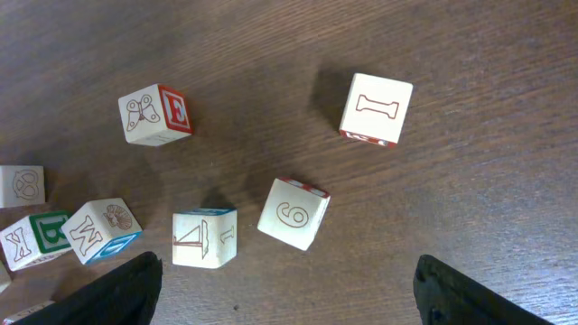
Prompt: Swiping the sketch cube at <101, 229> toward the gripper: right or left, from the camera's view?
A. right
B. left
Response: A

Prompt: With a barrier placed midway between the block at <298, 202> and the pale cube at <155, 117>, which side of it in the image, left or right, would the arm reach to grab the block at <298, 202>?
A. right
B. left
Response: A

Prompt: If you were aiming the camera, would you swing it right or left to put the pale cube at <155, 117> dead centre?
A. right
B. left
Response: B

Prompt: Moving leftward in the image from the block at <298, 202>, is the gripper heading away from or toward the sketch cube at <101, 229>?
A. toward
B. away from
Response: A

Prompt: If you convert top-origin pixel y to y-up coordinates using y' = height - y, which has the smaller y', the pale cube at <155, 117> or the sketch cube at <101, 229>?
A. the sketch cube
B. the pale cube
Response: A

